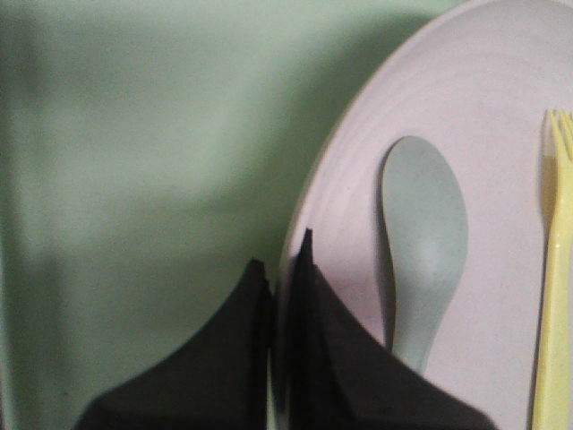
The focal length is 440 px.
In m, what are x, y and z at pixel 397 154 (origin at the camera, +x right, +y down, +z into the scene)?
(0.042, -0.015, 0.167)

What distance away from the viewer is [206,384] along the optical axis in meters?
0.06

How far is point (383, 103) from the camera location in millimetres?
161

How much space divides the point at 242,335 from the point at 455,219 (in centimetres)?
12.9

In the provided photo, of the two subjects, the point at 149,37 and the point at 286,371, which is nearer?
the point at 286,371

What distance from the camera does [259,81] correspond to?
0.17 m

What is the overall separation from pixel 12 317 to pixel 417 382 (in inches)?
4.32

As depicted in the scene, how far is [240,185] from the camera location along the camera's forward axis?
0.16 m

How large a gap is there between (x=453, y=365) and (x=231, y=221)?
11.3cm

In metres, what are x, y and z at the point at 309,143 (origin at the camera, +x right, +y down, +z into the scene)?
(0.009, -0.021, 0.176)

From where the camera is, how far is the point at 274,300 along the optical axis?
11.8 cm

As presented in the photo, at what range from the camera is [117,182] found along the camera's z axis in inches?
5.61

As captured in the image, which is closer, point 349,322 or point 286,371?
point 349,322

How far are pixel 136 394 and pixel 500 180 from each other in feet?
0.59

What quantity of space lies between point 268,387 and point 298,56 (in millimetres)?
124

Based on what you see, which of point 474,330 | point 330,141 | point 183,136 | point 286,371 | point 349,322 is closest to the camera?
point 349,322

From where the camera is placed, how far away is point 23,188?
0.406 feet

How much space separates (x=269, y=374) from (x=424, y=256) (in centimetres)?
8.9

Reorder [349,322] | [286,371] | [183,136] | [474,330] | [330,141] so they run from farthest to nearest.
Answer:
1. [474,330]
2. [183,136]
3. [330,141]
4. [286,371]
5. [349,322]

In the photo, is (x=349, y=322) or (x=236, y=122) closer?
(x=349, y=322)

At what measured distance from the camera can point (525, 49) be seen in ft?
0.60

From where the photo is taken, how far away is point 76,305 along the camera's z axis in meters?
0.13

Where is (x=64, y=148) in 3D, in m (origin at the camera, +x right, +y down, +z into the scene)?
(-0.068, -0.014, 0.135)
